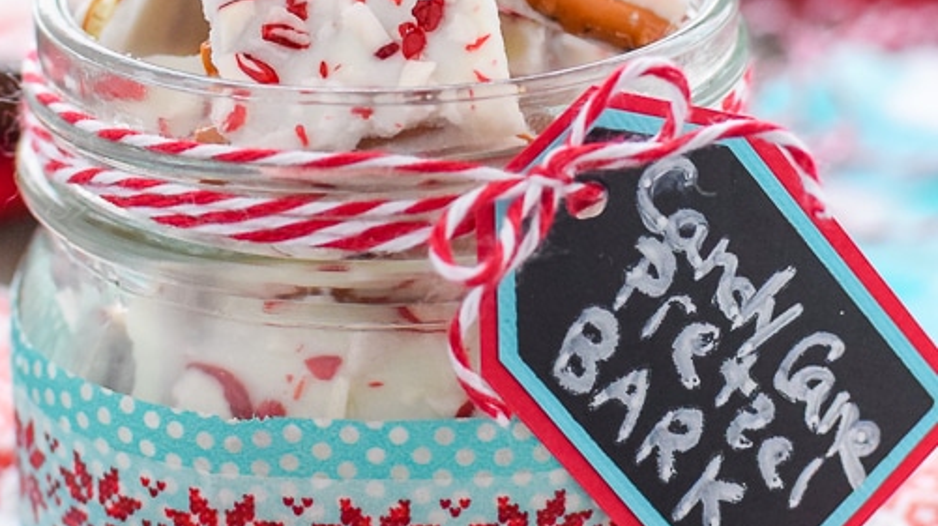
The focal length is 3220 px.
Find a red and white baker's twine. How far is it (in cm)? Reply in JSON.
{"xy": [388, 216], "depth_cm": 30.0}
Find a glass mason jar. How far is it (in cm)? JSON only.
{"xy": [306, 407], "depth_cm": 30.8}
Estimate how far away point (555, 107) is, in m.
0.307
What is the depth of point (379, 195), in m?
0.302
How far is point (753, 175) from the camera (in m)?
0.310
